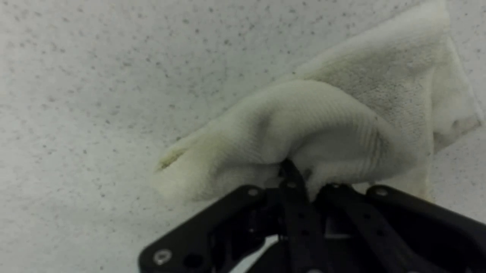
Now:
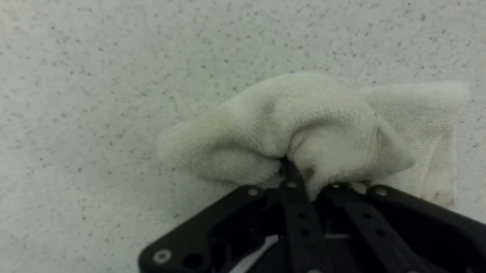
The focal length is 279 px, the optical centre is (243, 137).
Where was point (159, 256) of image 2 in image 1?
on the gripper
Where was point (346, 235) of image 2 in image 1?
on the gripper
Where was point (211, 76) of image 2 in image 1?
[200, 31]
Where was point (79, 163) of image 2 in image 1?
[84, 145]
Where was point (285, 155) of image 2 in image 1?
moved
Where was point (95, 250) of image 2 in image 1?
[123, 220]
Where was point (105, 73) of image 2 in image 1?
[82, 47]
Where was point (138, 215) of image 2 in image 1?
[154, 186]
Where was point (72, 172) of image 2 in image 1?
[80, 154]
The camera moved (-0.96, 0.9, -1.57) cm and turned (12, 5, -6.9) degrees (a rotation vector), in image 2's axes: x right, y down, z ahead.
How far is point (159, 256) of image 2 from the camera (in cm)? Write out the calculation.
In image 1: it moves with the camera, so can't triangulate
Depth ~ 8.5 cm
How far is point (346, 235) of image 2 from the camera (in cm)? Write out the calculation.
In image 1: it moves with the camera, so can't triangulate
Depth ~ 9.9 cm
